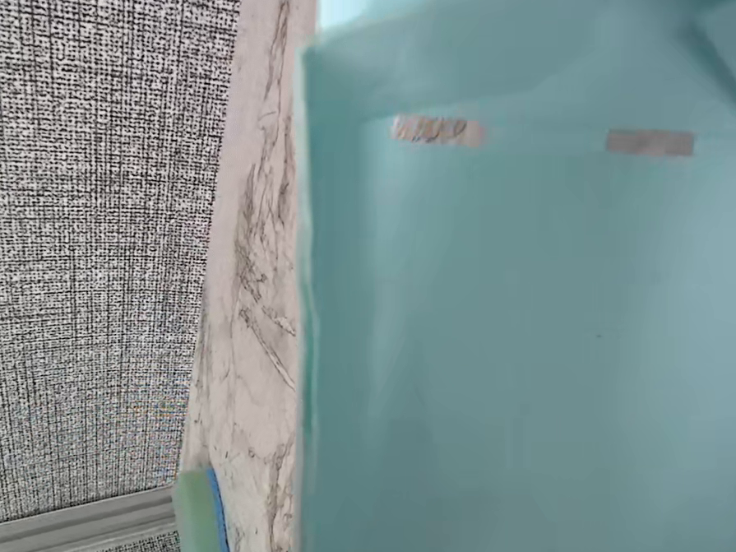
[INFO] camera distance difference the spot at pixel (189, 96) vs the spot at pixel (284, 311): 9 centimetres
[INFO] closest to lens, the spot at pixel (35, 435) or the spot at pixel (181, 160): the spot at pixel (181, 160)
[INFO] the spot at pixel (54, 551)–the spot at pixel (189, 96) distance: 52 centimetres
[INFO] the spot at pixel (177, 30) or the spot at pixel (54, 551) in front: the spot at pixel (177, 30)
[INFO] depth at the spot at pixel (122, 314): 51 centimetres
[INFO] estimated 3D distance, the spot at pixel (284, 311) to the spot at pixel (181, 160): 19 centimetres
